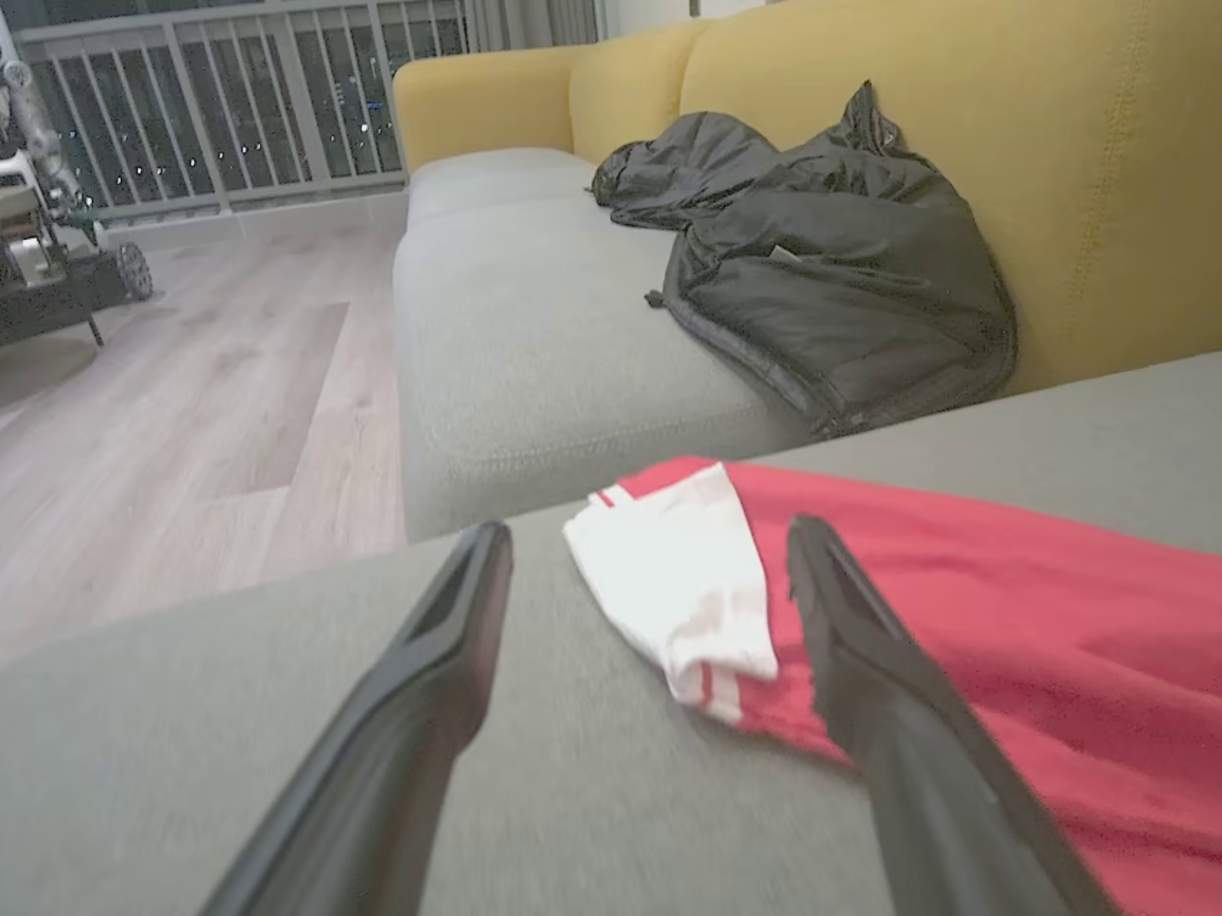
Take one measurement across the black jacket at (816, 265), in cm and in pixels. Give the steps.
Actual size ≈ 30.2 cm
Endpoints: (688, 330), (957, 195)
Size in the image = √((957 − 688)² + (330 − 195)²) = 301 px
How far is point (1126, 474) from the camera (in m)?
0.378
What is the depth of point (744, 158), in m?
1.089
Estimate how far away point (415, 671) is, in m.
0.074
